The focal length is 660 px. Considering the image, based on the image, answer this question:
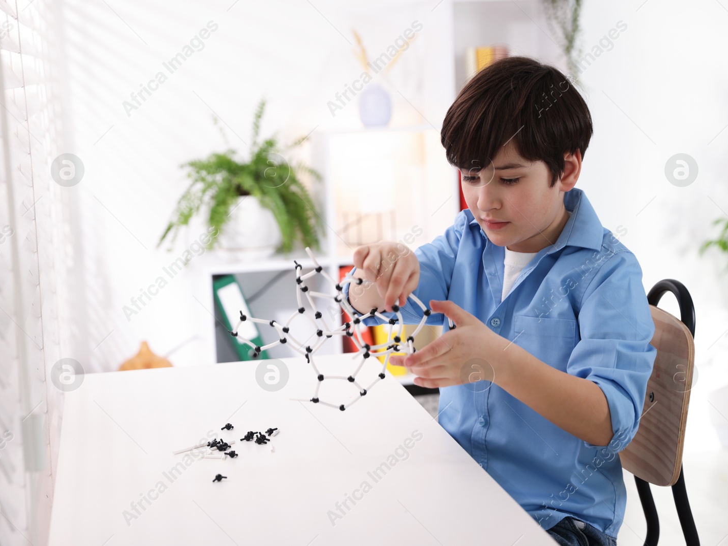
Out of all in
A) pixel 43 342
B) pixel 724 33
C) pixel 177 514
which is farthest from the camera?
pixel 724 33

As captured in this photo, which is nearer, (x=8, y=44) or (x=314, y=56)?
(x=8, y=44)

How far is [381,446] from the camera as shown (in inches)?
37.0

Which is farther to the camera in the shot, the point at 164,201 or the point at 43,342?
the point at 164,201

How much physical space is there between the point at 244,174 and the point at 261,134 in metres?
0.28

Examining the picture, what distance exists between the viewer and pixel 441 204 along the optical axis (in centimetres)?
260

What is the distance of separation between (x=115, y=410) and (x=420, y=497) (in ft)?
1.93

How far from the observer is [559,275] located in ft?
3.58

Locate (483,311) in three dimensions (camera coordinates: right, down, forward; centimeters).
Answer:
(22, 7, 122)

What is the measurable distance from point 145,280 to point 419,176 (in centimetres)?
121

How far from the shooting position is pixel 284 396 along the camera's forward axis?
1154 mm

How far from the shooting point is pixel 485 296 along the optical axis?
4.01 feet

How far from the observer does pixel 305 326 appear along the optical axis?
2825 mm

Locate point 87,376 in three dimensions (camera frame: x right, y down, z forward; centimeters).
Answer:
(-54, 20, 128)

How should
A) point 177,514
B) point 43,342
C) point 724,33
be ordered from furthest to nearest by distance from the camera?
point 724,33 → point 43,342 → point 177,514

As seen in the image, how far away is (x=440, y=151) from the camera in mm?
2564

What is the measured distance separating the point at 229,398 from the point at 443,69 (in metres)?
1.77

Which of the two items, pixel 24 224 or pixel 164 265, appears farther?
pixel 164 265

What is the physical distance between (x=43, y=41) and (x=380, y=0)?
133 cm

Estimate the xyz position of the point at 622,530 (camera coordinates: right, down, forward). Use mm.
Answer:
(792, 788, 1999)

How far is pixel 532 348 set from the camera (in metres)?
1.10

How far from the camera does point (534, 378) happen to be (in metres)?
0.88

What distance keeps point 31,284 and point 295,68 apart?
6.46 feet
